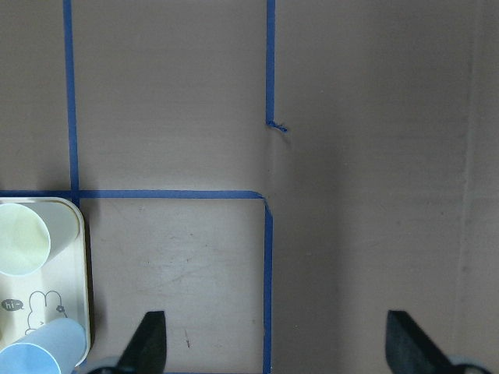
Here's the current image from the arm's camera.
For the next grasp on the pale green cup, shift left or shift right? The pale green cup? left.
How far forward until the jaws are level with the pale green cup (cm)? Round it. Close to 27 cm.
